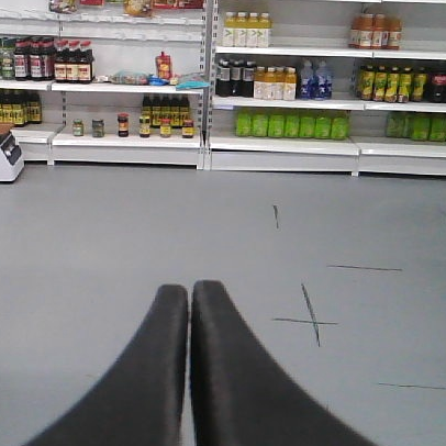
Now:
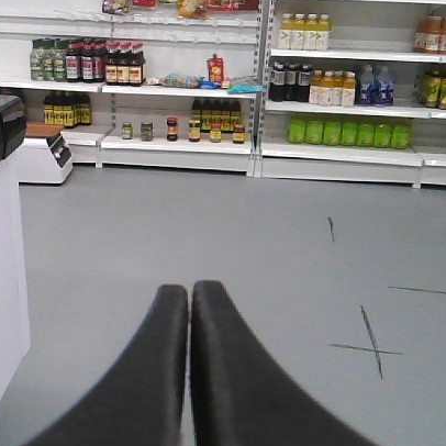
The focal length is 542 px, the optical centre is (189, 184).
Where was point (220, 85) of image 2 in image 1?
[168, 81]
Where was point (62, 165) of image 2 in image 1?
[13, 163]
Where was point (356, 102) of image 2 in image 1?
[297, 96]
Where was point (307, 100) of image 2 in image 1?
[251, 95]
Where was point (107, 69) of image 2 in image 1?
[55, 67]
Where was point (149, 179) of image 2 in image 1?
[102, 175]
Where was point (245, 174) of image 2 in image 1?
[195, 167]
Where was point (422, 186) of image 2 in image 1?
[360, 174]
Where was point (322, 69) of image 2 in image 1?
[265, 65]
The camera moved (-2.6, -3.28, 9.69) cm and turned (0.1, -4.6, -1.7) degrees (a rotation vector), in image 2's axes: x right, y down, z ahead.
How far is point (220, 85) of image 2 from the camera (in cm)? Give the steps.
In image 1: (168, 81)
Lens distortion: small
Without the rotation = (168, 81) rotated by (-0.1, 4.6, 1.7) degrees = (215, 82)
Disparity in x = 215 − 220 = -5 px, too small to triangulate
Depth ≈ 317.2 cm
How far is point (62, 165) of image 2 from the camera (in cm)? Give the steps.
In image 1: (13, 163)
Lens distortion: small
Without the rotation = (13, 163) rotated by (-0.1, 4.6, 1.7) degrees = (61, 160)
Disparity in y = 160 − 165 = -5 px, too small to triangulate
Depth ≈ 294.8 cm
